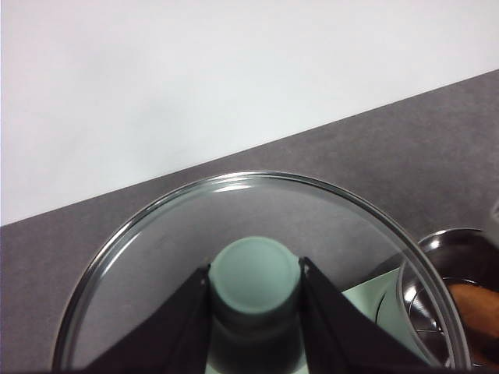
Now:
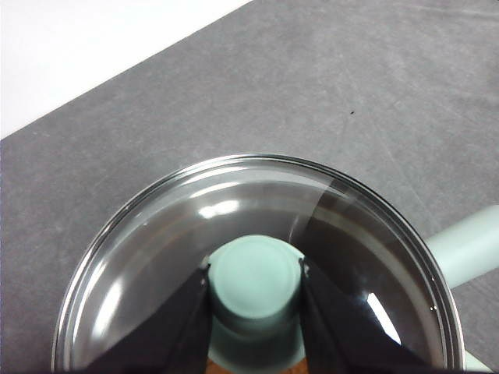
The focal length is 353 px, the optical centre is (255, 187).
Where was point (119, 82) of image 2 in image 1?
[338, 127]
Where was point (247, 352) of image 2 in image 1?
moved
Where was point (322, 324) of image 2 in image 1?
on the gripper
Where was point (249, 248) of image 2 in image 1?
moved
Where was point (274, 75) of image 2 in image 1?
[457, 152]
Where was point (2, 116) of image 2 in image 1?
[264, 132]
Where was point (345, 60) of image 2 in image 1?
out of view
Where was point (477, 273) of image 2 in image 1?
out of view
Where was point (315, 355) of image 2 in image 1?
on the gripper
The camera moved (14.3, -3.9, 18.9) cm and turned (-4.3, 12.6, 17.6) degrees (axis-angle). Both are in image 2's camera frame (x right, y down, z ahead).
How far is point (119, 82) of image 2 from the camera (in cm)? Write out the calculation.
Same point in image 1: (338, 127)
Lens distortion: small
With the camera's turn undone = (338, 127) rotated by (4.3, -12.6, -17.6) degrees = (235, 91)
Parallax in x = 235 - 119 = 116 px
Pixels from centre = 235 - 255 = -20 px
Depth = (focal length * move right - pixels from centre * move ahead) / parallax = (353 * 14.3 - (-20) * 18.9) / 116 = (5047.9 - (-378)) / 116 = 5425.9 / 116 = 46.8 cm
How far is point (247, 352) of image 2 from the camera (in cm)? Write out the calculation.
Same point in image 1: it moved, so can't triangulate
Depth ≈ 10.9 cm
